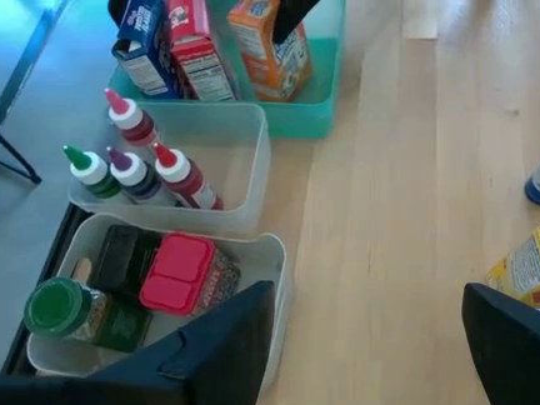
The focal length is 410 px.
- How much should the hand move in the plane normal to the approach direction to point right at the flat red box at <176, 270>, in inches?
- left 5 in; down 4 in
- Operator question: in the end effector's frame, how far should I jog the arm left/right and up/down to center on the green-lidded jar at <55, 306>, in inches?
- left 8 in; down 4 in
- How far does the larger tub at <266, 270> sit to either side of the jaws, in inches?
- left 3 in
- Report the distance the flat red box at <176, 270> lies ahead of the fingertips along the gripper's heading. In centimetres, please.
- approx. 20 cm
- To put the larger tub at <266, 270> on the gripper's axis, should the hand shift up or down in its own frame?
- down
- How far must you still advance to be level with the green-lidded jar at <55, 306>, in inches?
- approx. 6 in
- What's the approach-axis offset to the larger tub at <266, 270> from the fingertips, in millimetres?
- approx. 271 mm
